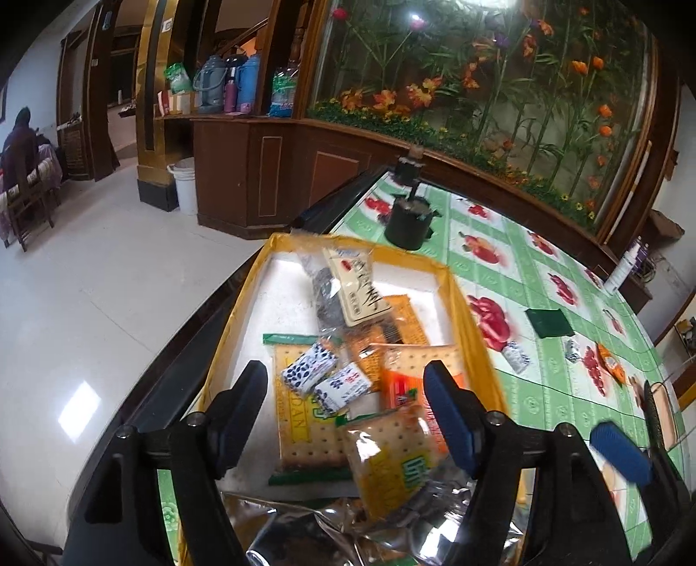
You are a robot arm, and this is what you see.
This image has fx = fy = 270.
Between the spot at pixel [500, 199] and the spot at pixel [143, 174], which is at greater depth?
spot at pixel [143, 174]

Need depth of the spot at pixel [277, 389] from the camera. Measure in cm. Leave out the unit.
16.0

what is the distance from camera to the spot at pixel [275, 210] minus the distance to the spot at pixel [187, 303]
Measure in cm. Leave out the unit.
37.5

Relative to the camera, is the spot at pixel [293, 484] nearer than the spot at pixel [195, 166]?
yes

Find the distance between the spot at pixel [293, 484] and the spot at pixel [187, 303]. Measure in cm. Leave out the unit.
124.6

